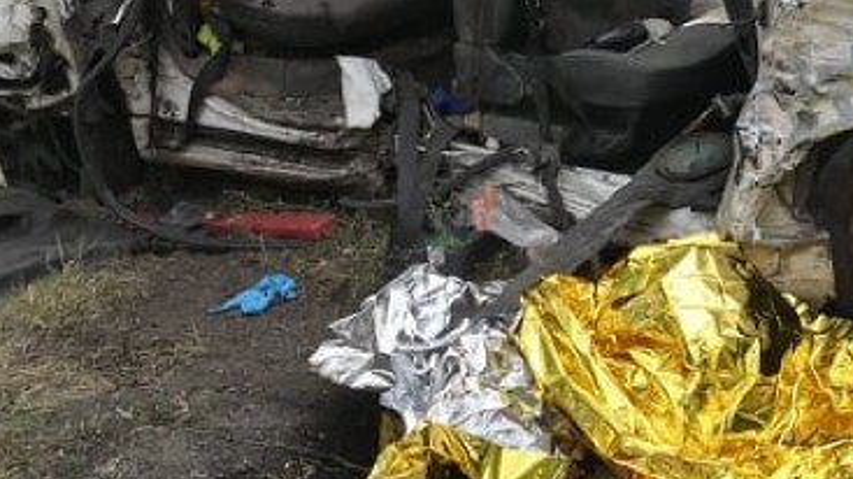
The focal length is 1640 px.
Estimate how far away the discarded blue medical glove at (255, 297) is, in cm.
484.6
